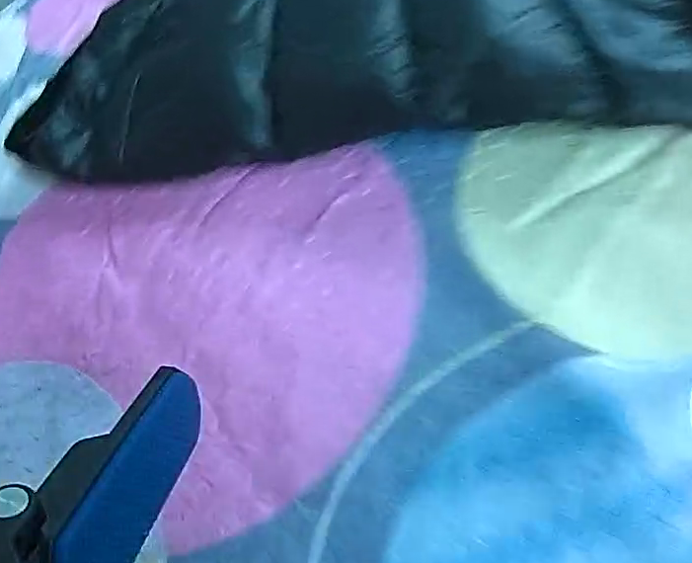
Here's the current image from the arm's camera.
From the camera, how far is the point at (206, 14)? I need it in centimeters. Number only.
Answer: 20.0
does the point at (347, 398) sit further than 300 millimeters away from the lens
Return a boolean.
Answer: false
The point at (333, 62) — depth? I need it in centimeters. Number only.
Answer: 17.4
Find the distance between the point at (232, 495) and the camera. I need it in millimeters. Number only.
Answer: 135
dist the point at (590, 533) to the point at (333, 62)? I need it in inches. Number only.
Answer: 5.7
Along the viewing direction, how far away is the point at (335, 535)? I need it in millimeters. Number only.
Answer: 125
